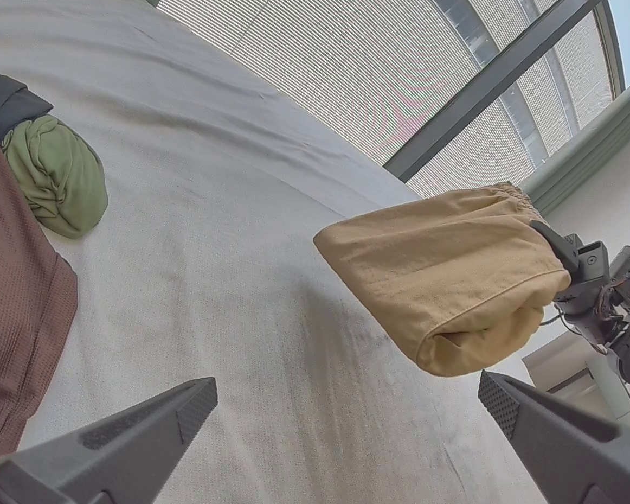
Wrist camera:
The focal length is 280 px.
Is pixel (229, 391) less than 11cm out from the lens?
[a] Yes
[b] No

b

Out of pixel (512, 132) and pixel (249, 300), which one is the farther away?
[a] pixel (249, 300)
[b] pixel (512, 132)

b

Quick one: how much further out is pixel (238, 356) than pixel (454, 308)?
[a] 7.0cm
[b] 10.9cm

a

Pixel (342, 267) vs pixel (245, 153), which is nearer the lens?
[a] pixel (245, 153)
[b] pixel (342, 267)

b

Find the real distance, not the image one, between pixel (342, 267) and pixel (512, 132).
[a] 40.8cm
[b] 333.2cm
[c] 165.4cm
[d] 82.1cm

c

